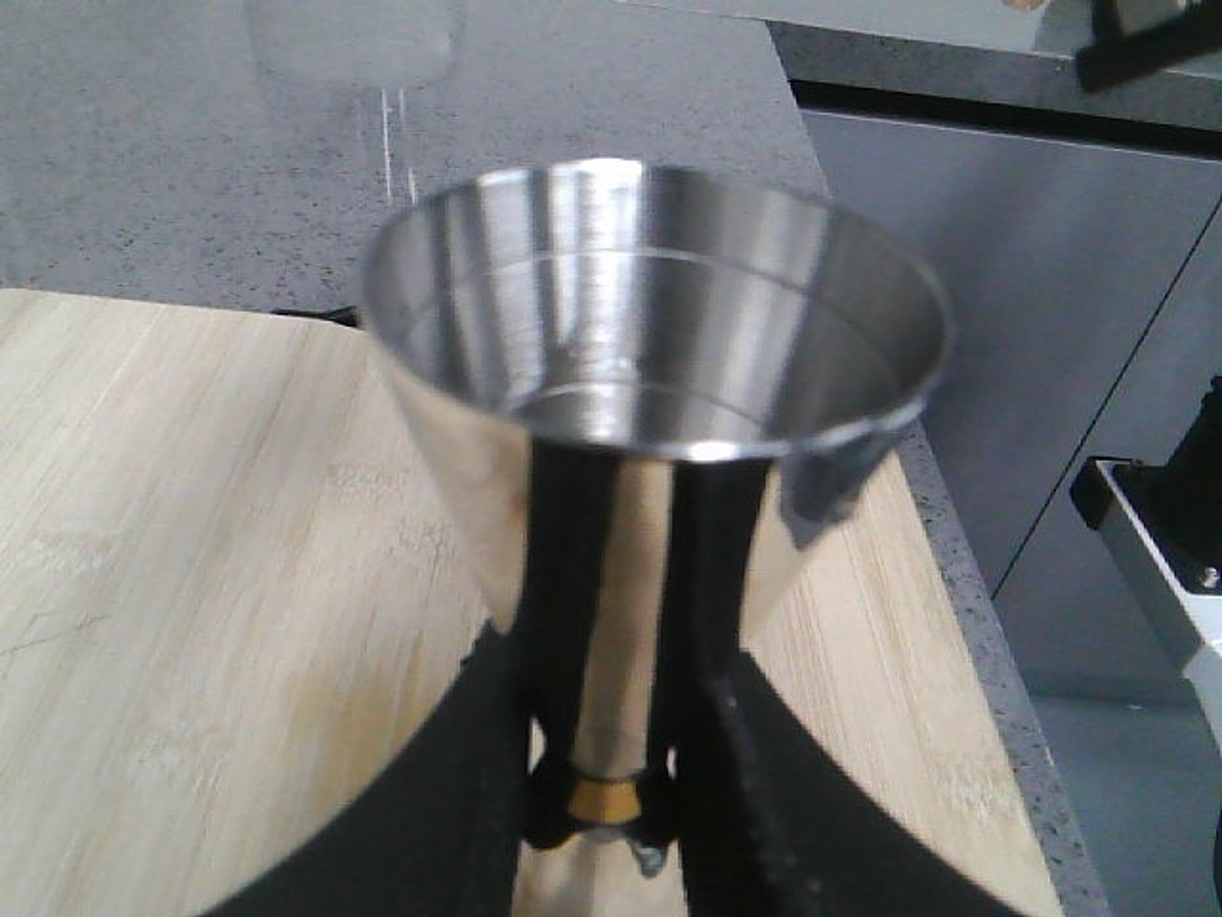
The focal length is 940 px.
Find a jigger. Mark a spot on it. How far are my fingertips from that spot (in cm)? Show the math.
Where the fingertips would meet: pixel (608, 688), depth ≈ 11.6 cm
Jigger: pixel (655, 367), depth ≈ 11.9 cm
Ahead = object depth - fingertip depth = 11.9 - 11.6 = 0.3 cm
Right of the fingertips ≈ 0.6 cm
Down from the fingertips ≈ -4.0 cm
Straight-line distance = √(ahead² + right² + down²) = √(0.3² + 0.6² + (-4.0)²) = 4.1 cm
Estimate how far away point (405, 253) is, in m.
0.09
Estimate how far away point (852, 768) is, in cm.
19.7
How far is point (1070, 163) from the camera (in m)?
0.76
